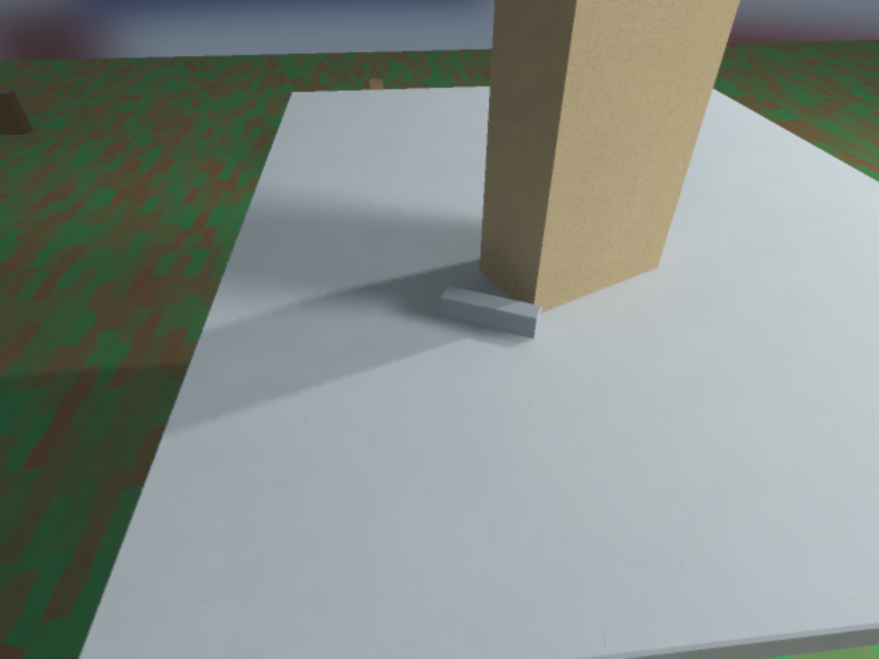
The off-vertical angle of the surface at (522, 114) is 0 deg.
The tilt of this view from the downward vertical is 51 deg.
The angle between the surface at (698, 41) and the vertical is 0 deg.
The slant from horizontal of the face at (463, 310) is 89 deg.
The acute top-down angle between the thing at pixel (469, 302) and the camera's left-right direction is 21 deg.
